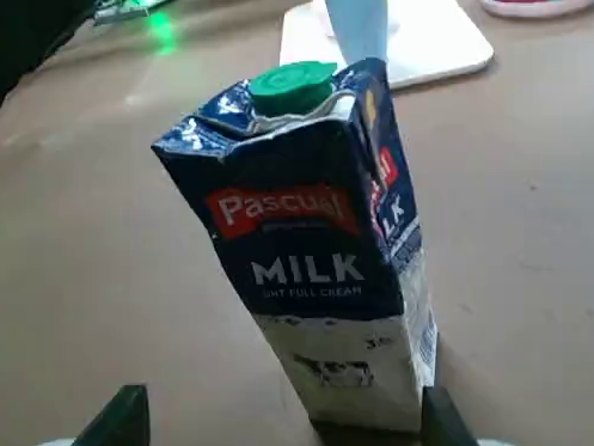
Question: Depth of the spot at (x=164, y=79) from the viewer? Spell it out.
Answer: seventy-seven centimetres

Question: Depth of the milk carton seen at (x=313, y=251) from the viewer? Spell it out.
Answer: seventeen centimetres

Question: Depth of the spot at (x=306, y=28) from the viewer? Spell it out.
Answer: seventy-four centimetres

